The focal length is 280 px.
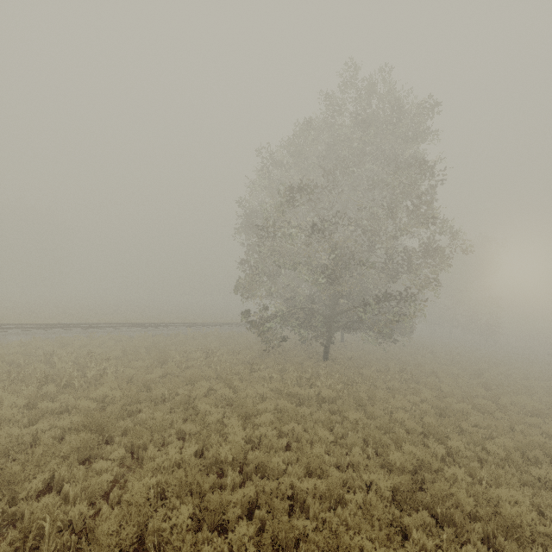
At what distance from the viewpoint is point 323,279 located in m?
15.0

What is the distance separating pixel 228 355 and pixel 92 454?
11056 mm

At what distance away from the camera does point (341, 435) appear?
348 inches

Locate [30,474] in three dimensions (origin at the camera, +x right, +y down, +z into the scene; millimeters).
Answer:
(-4904, 3973, 5516)

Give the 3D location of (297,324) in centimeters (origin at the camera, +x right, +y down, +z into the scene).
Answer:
(164, 364, 2062)

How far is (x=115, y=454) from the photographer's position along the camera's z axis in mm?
6402

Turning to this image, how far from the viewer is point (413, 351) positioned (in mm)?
26766

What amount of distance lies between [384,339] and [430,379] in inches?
163

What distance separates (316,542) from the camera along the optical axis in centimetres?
472

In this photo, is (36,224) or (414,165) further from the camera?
(36,224)

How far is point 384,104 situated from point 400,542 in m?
18.5

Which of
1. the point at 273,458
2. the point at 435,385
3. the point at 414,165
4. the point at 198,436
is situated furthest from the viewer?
the point at 435,385

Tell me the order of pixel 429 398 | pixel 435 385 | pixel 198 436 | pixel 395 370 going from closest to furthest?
pixel 198 436
pixel 429 398
pixel 435 385
pixel 395 370

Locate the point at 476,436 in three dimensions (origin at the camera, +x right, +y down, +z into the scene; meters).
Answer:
(6.45, 5.18, 8.88)

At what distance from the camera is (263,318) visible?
18.1 meters

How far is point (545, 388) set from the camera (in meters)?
16.6

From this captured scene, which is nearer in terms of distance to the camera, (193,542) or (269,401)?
(193,542)

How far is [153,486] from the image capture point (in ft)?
18.1

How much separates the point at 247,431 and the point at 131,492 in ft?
11.1

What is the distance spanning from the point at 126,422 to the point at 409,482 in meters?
7.40

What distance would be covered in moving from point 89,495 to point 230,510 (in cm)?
282

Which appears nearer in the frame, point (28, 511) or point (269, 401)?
point (28, 511)
